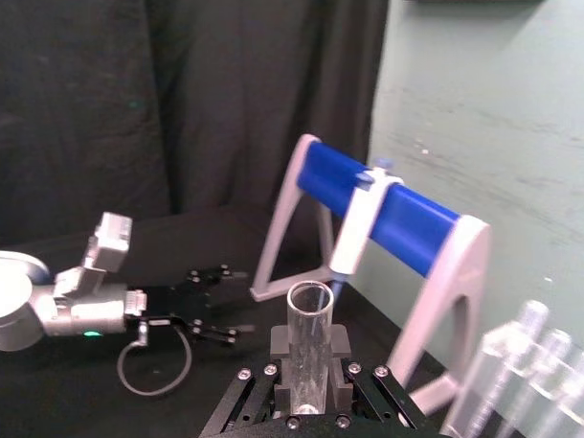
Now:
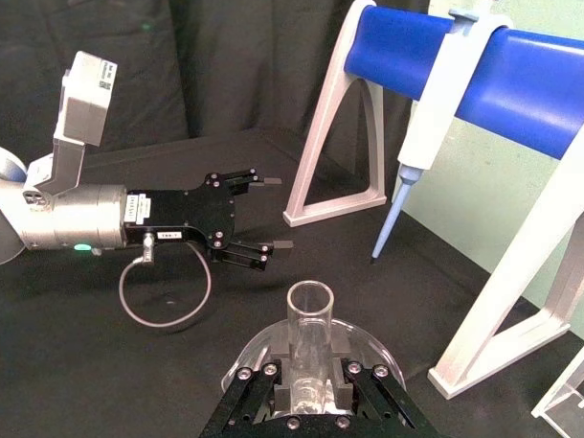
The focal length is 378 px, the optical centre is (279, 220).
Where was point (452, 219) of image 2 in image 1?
[400, 283]
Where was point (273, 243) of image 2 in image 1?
[239, 327]
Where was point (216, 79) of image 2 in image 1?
[196, 166]
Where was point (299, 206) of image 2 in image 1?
[263, 284]
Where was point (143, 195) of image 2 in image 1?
[139, 290]
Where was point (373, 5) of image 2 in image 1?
[317, 141]
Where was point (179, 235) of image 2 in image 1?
[166, 322]
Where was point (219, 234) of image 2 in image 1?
[197, 321]
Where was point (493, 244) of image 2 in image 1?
hidden
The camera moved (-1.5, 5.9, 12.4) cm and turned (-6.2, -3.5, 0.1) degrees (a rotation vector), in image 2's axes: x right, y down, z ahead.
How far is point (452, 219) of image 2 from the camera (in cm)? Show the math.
Same point in image 1: (400, 283)
Lens distortion: small
Without the rotation = (400, 283) rotated by (6.2, 3.5, -0.1) degrees = (424, 242)
Shift in x = 424 - 452 = -28 px
Pixels from centre = 424 - 279 = 145 px
Depth = (focal length · move right - pixels from centre · move ahead) / shift = (378 · (-1.5) - 145 · 12.4) / (-28) = (-567 - 1798) / (-28) = -2365 / (-28) = 84.5 cm
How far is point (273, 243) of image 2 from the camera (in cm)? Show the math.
Same point in image 1: (239, 327)
Lens distortion: small
Without the rotation = (239, 327) rotated by (6.2, 3.5, -0.1) degrees = (263, 284)
Shift in y = 284 - 243 = 41 px
Pixels from centre = 284 - 220 = 64 px
Depth = (focal length · move down - pixels from centre · move ahead) / shift = (378 · 5.9 - 64 · 12.4) / 41 = (2230.2 - 793.6) / 41 = 1436.6 / 41 = 35.0 cm
